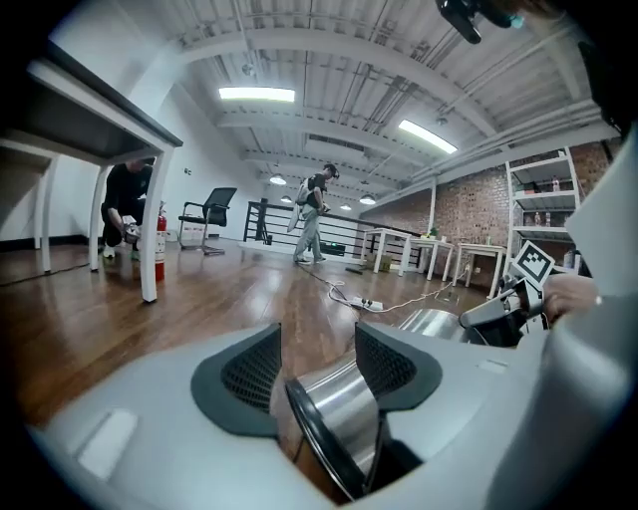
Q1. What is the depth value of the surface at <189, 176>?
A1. The camera is 7.5 ft from the surface at <189, 176>.

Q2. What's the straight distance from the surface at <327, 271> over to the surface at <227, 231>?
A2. 13.1 ft or so.

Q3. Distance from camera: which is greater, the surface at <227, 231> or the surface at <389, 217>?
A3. The surface at <389, 217> is further away.

